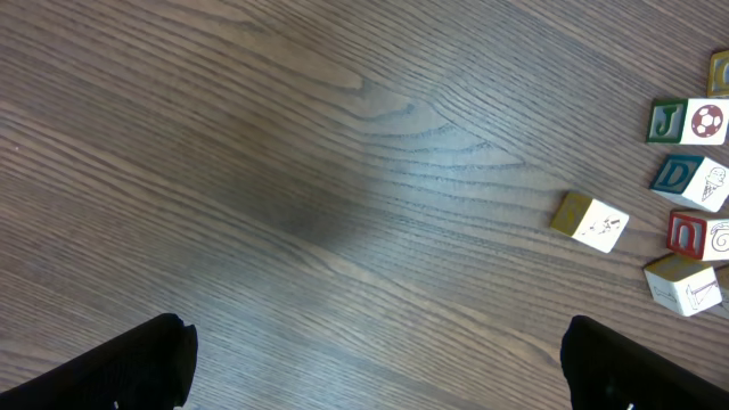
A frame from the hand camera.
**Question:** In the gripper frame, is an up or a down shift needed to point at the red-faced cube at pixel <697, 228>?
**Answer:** down

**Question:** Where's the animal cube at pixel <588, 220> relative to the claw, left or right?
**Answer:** right

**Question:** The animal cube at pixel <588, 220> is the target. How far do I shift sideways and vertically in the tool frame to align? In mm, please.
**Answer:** 152 right, then 47 down

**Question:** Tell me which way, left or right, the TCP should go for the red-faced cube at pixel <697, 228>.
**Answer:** right

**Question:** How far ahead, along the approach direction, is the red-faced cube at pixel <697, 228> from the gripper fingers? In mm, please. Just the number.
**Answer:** 160

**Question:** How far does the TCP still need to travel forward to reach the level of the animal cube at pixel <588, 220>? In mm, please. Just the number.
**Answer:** 150

